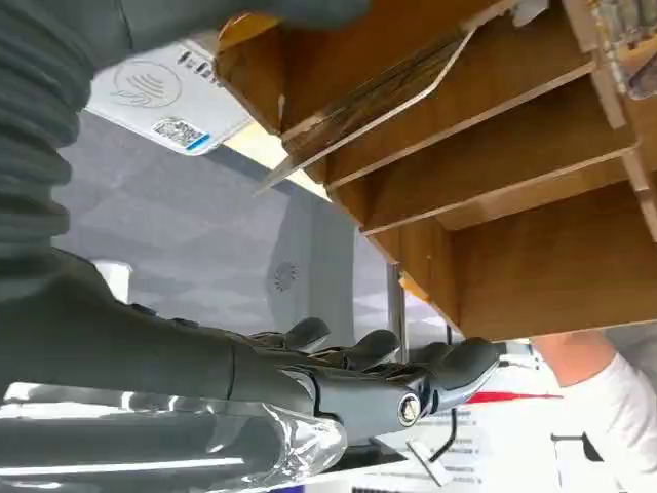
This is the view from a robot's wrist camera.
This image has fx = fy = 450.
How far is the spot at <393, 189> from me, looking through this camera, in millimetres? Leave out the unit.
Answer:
181
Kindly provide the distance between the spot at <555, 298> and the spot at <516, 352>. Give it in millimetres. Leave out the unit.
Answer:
5641
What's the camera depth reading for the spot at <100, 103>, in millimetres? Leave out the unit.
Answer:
219
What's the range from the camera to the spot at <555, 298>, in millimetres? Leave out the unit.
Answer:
193
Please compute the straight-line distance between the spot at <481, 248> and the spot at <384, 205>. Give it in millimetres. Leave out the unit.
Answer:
73
